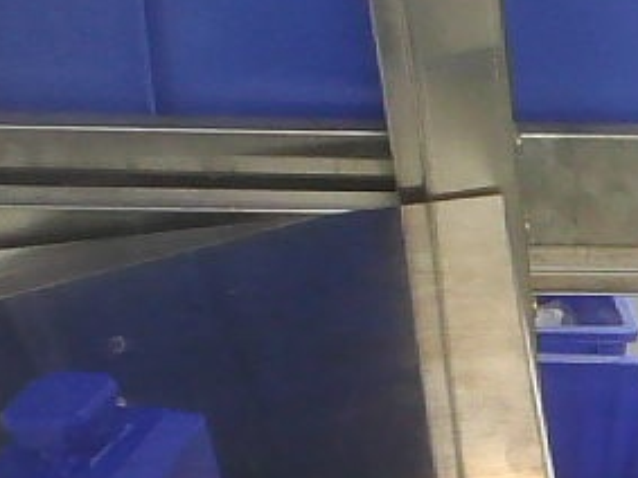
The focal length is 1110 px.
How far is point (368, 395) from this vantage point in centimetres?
42.7

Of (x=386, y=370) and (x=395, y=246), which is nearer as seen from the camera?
(x=386, y=370)

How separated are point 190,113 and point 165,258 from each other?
9.5 centimetres

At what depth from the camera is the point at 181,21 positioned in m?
0.619

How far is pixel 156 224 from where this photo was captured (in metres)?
0.604

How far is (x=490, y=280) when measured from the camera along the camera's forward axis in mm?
566

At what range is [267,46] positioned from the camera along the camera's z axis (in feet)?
2.030

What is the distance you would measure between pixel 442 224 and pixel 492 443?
0.598 ft

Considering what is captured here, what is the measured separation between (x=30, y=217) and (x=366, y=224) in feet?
0.567

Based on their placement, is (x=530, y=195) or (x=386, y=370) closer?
(x=386, y=370)

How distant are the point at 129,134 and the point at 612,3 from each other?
267 millimetres

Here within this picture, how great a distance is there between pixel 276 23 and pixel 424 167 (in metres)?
0.120

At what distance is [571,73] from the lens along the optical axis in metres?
0.608

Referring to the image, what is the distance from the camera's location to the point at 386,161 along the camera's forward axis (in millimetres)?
604

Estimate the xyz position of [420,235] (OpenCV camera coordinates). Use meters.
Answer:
(0.051, -0.002, 0.555)

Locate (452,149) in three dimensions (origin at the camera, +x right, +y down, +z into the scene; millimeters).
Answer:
(67, -45, 559)

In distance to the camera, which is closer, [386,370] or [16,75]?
[386,370]

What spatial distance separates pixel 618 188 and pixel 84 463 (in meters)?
0.424

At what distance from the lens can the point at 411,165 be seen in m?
0.568

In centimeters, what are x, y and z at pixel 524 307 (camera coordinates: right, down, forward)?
(10.5, 3.5, 56.7)

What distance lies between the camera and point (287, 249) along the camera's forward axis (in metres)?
0.580
